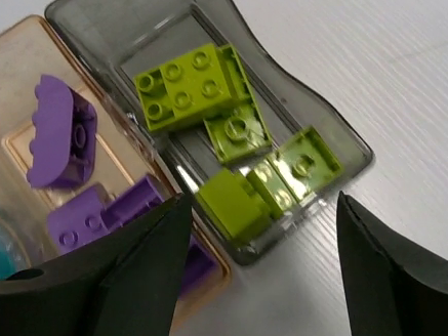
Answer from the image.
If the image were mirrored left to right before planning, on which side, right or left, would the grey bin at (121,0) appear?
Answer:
right
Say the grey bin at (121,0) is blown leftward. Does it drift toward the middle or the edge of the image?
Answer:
the edge
